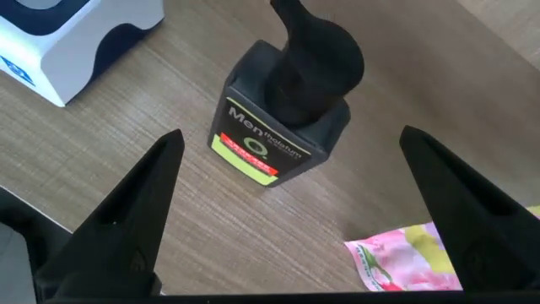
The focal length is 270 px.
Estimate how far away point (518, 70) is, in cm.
36.4
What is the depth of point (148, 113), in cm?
20.7
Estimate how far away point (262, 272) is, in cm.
20.1
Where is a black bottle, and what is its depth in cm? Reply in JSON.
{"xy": [282, 117], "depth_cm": 13.2}
